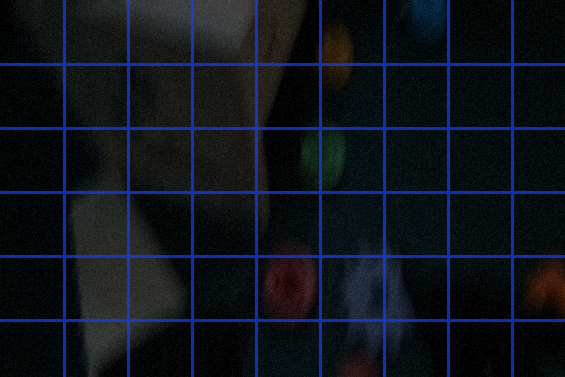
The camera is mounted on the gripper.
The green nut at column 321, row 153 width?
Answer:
about 31 mm
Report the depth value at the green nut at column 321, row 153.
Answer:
about 280 mm
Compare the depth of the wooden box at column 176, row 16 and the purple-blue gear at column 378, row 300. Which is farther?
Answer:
the purple-blue gear
